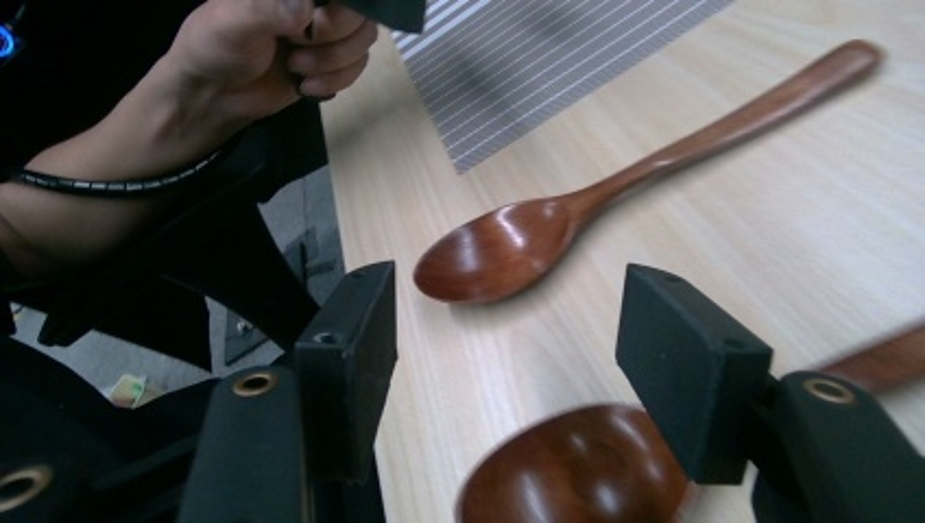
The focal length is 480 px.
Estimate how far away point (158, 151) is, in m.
0.312
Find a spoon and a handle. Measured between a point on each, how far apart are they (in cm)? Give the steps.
Spoon: pixel (496, 256), depth ≈ 18.9 cm
Handle: pixel (882, 367), depth ≈ 11.4 cm
Offset in the image plane ≈ 9.2 cm
Depth offset = 18.9 − 11.4 = 7.5 cm
Straight-line distance = √(offset in the image plane² + depth offset²) = √(9.2² + 7.5²) = 11.9 cm
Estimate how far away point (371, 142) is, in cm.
30.9
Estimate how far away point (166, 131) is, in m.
0.302
